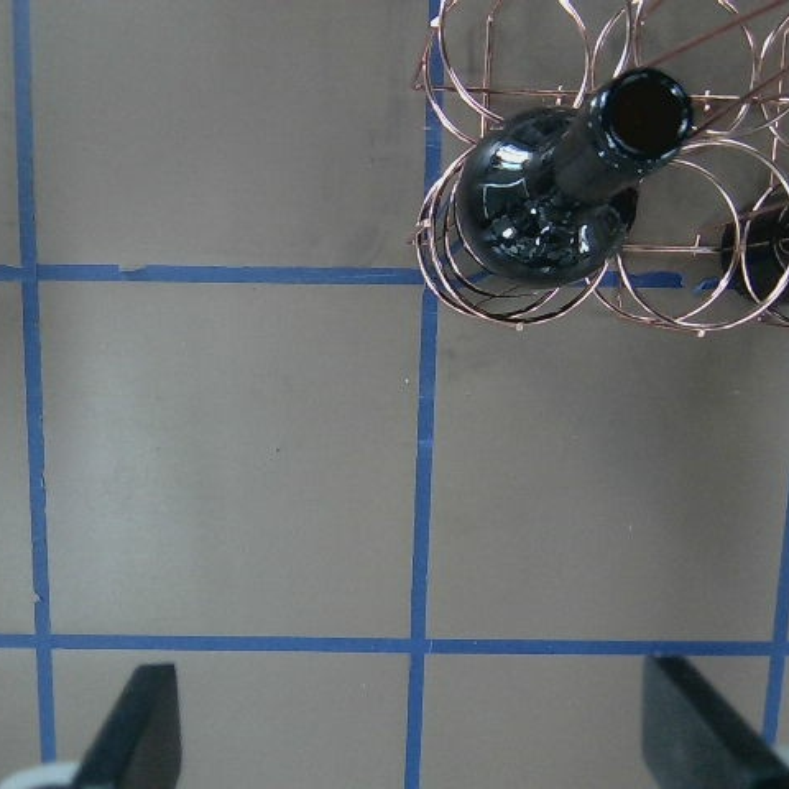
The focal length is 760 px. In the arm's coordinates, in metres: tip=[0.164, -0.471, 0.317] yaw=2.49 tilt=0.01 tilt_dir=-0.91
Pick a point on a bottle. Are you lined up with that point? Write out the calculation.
Bottle: pixel (548, 184)
Going straight down, the gripper lands at: (373, 441)
Offset right in the image ≈ 0.059 m
Offset up in the image ≈ 0.122 m
Image right, in the arm's axes = (cos(yaw), sin(yaw)) = (cos(2.49), sin(2.49)) = (-0.795, 0.606)
Image up, in the arm's axes = (-sin(yaw), cos(yaw)) = (-0.606, -0.795)
Move = offset right × image right + offset up × image up = 0.059 × (-0.795, 0.606) + 0.122 × (-0.606, -0.795) = (-0.121, -0.061) m
Target = tip + move = (0.164, -0.471) + (-0.121, -0.061) = (0.043, -0.532) m
Distance to move = √((-0.121)² + (-0.061)²) = 0.136 m
Lined up (within 0.02 m)? 0.136 ≥ 0.02, so no
